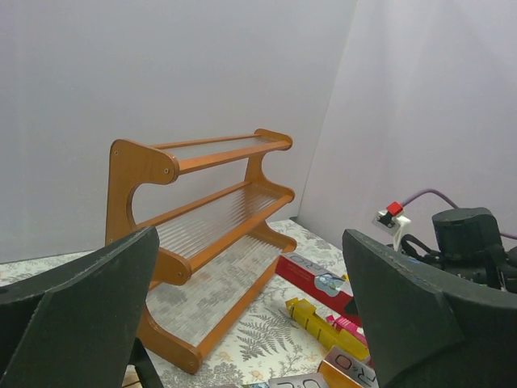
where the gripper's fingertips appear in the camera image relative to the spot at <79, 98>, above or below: below
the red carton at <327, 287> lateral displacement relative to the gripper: right: 5.1in
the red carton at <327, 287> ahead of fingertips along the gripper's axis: 5.8in
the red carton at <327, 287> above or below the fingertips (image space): below
